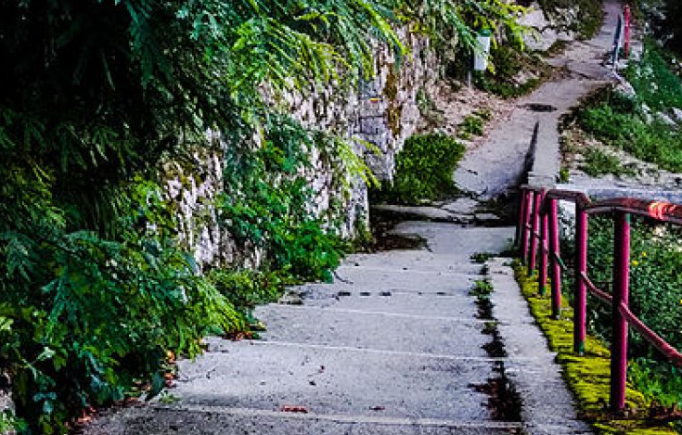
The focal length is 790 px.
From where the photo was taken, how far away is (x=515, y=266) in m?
8.14

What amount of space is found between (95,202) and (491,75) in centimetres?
1567

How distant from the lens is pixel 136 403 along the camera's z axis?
3356mm

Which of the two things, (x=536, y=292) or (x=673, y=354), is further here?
(x=536, y=292)

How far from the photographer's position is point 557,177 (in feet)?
35.8

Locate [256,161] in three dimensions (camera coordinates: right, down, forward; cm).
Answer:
(-37, -25, 351)

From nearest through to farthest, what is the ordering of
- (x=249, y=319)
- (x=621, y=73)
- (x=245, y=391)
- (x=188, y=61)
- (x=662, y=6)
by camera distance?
1. (x=188, y=61)
2. (x=245, y=391)
3. (x=249, y=319)
4. (x=621, y=73)
5. (x=662, y=6)

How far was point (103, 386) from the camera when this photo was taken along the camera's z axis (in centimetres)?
309

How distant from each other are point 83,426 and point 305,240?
4387 millimetres

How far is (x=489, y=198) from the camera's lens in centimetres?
1242

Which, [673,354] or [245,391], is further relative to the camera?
[245,391]

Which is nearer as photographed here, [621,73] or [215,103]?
[215,103]

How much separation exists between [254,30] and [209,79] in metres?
0.84

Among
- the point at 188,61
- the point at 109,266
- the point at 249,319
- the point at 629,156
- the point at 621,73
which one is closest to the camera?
the point at 109,266

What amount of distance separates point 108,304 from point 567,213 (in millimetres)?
7768

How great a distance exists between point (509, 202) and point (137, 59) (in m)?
9.93

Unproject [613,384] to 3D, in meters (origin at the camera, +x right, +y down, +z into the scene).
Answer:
(1.10, 0.67, 3.18)

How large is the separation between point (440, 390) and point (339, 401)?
1.60 feet

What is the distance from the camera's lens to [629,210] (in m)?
2.82

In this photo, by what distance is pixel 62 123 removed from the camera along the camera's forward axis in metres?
2.84

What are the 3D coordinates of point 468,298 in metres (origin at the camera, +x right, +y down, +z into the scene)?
(1.05, 0.66, 6.52)

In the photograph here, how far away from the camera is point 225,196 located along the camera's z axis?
20.7 ft

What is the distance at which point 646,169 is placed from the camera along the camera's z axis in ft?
44.3
